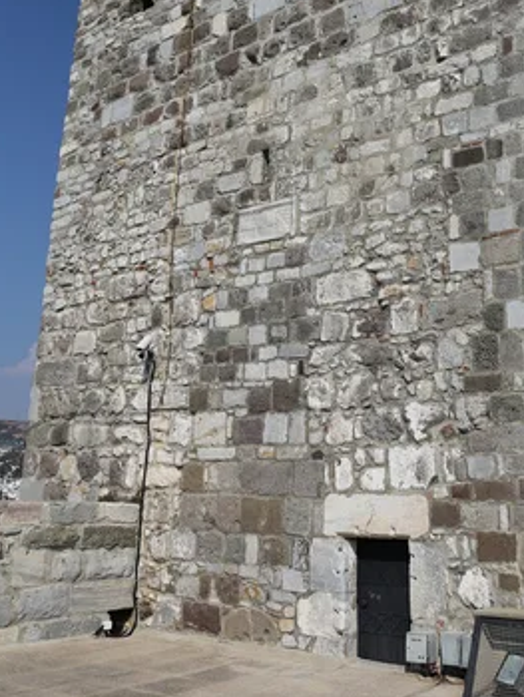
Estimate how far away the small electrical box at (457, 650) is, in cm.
500.4
